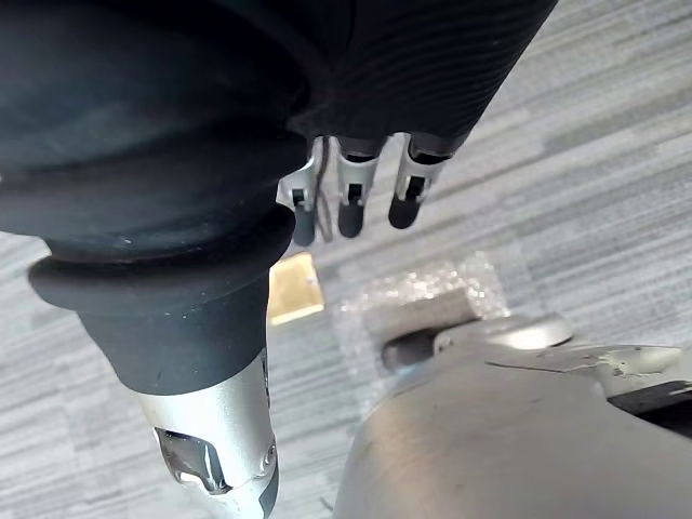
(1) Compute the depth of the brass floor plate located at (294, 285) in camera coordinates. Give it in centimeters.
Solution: 63.5 cm.
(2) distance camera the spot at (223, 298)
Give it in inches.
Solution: 2.5 in.
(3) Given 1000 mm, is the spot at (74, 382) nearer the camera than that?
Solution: Yes.
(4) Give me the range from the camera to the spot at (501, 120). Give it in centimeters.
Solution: 61.3 cm.
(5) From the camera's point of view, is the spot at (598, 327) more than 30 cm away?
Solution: Yes.
